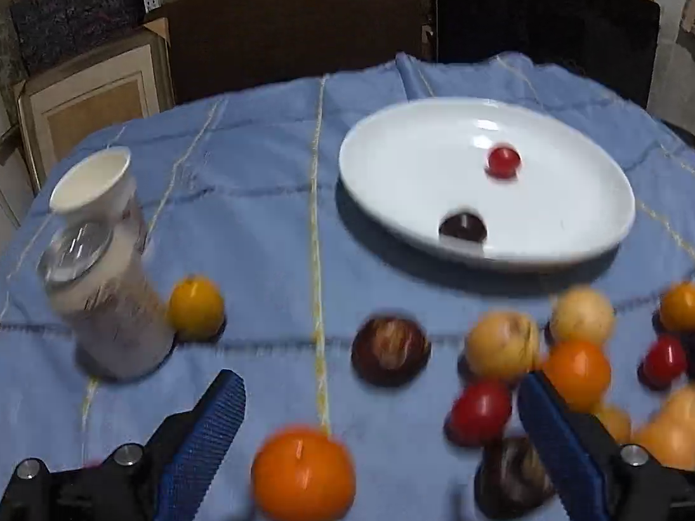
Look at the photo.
If the aim is to nudge the paper cup so it ends up further from the dark round fruit @ (391,348), should the gripper contact the paper cup on its right or left side from the camera's perspective? -> Right.
If the paper cup were slid sideways to the farther side edge of the photo, which edge would it reach, left or right? -> Right.
Would a line sliding down from the top of the photo reach the dark round fruit @ (391,348) before the paper cup? -> No.
